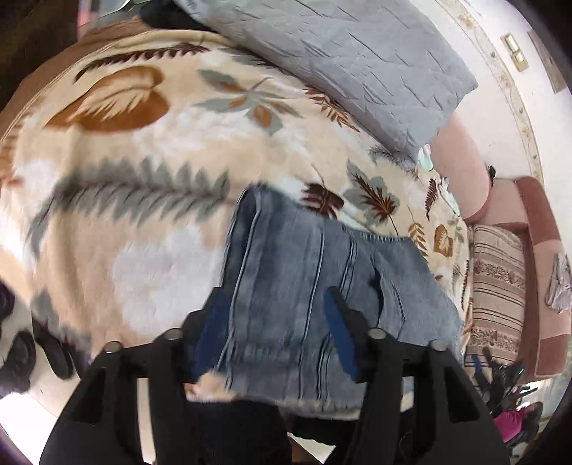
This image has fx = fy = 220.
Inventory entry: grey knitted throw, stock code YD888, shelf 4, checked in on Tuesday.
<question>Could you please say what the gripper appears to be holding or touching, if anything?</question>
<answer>Dark grey fabric</answer>
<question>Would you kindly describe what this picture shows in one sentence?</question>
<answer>A wide-angle view from a gripper shows a dark grey piece of clothing or cloth lying on cream leaf-patterned bedding, with a grey quilted pillow nearby and black gripper parts at the bottom edge.</answer>
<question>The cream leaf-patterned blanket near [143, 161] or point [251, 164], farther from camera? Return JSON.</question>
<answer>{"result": "point [251, 164]"}</answer>
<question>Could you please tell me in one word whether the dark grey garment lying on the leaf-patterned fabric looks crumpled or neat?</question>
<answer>Crumpled</answer>
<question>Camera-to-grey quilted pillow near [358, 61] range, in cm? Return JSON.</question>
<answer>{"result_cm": 28.3}</answer>
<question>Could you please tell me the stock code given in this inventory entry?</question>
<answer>The stock code is YD888.</answer>
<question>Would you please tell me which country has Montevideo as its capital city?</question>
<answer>Montevideo is the capital of Uruguay.</answer>
